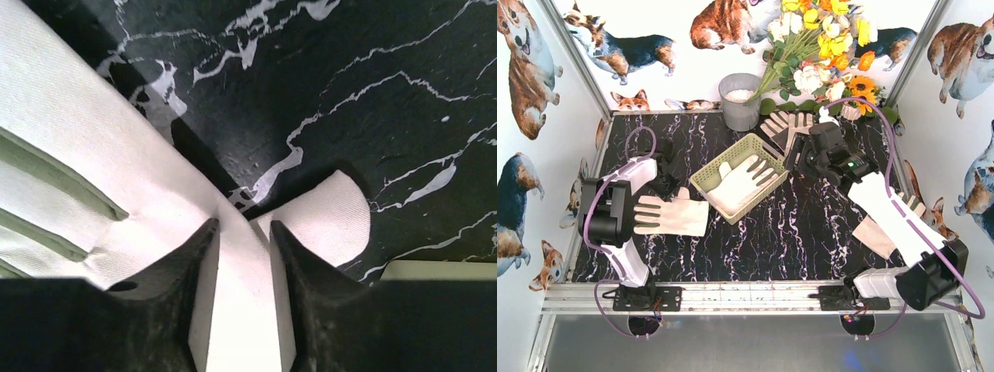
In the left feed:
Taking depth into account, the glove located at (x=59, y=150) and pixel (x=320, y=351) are 107mm apart.
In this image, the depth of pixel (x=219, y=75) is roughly 119mm.
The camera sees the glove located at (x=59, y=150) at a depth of 115mm.
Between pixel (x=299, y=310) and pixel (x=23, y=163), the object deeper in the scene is pixel (x=23, y=163).
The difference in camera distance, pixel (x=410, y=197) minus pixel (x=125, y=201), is 25mm.
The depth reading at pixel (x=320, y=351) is 57mm.
